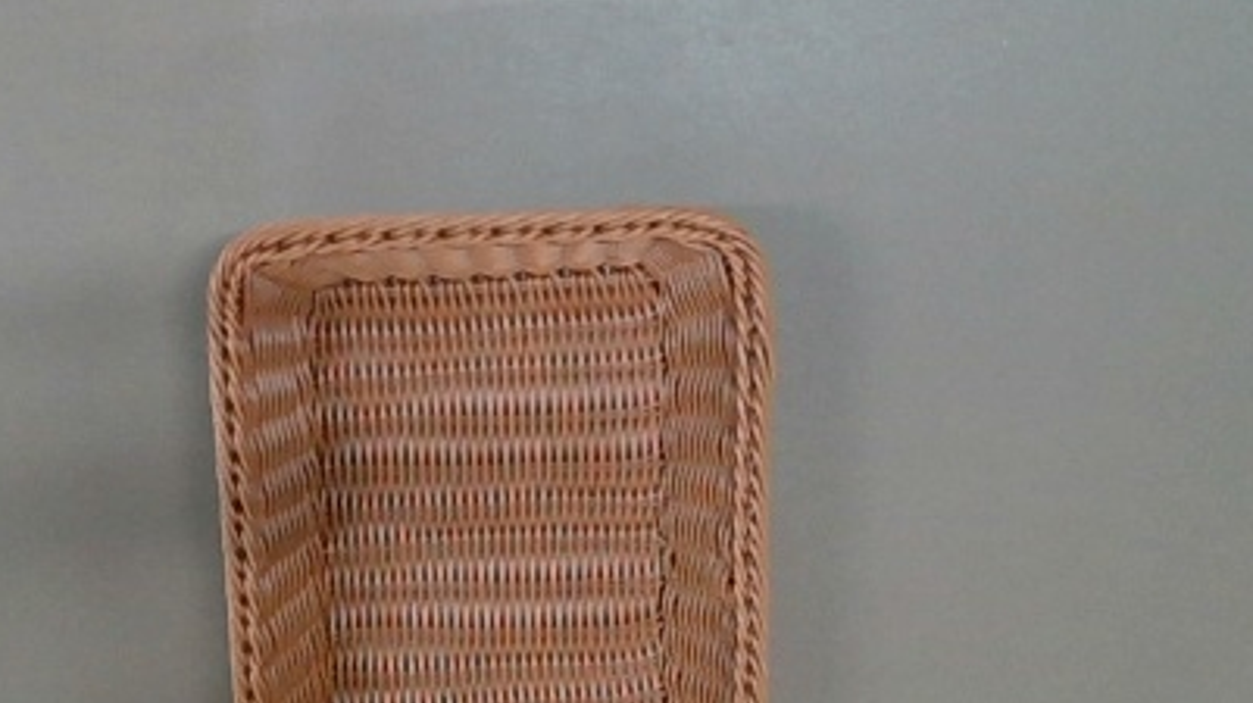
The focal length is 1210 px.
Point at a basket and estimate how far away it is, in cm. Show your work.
Position in the image: (492, 423)
Edges: (228, 581), (762, 563)
Span in the image = √((762 - 228)² + (581 - 563)²) = 534 px
Real span ≈ 24.0 cm
Depth = focal length · real span / span in the image = 1210 · 24.0 / 534 = 54.4 cm
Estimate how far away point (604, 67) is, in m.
0.563
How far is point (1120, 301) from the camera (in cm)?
57.5
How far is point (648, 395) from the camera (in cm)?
58.4
